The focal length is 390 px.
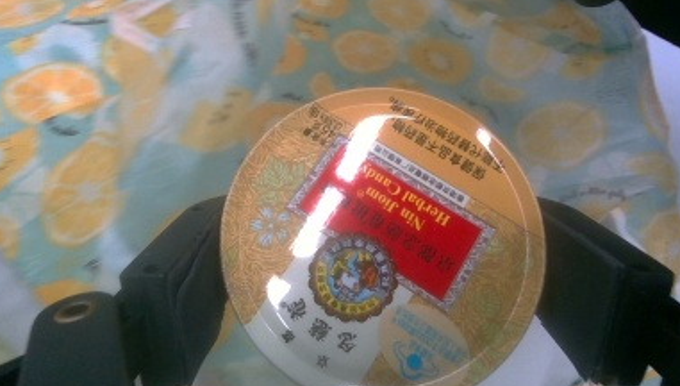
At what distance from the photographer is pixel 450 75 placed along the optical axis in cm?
29.4

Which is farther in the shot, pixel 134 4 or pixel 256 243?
pixel 134 4

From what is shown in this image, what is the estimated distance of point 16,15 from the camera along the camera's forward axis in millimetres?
271

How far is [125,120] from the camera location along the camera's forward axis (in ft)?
0.746

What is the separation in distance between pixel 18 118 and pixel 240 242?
22.0 centimetres

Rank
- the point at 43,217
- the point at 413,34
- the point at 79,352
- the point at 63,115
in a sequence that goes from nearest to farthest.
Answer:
the point at 79,352 → the point at 43,217 → the point at 63,115 → the point at 413,34

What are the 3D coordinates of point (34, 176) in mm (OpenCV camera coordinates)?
(-159, -9, 199)

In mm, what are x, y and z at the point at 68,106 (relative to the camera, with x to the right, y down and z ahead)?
(-160, -51, 226)

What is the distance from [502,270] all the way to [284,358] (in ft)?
0.142

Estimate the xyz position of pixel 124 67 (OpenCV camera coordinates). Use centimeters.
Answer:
(-13.9, -8.1, 24.7)

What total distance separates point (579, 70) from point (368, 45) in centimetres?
14.9

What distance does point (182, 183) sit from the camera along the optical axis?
0.215m

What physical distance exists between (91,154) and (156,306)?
189 millimetres

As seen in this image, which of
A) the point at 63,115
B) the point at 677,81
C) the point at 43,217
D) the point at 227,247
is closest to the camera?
the point at 227,247

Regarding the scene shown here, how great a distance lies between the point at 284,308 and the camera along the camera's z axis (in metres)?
0.070

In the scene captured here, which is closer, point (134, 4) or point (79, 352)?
point (79, 352)

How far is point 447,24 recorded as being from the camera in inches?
12.61

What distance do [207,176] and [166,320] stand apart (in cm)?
16.8

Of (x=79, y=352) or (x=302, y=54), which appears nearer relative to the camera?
(x=79, y=352)

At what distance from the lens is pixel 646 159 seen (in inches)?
9.68

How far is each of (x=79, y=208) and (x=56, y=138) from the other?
0.048m

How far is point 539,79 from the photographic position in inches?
10.98

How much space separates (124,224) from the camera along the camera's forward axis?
19.8 centimetres
